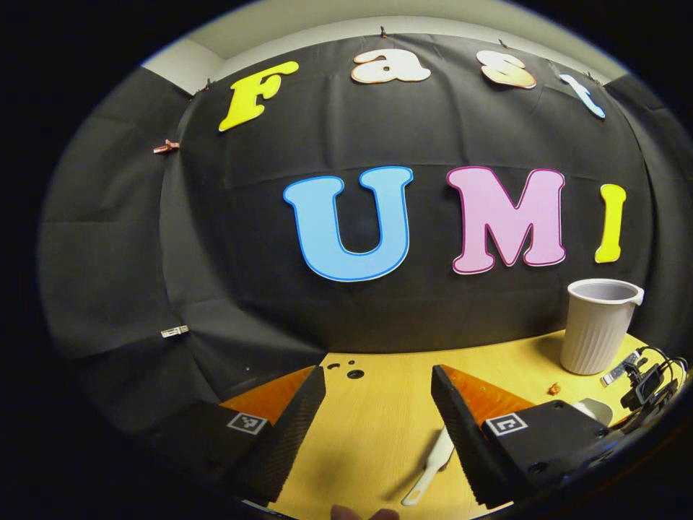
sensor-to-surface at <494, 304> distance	50.1 cm
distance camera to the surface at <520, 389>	32.5 cm
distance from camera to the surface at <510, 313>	49.6 cm
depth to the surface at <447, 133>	43.6 cm
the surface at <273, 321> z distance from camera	64.1 cm
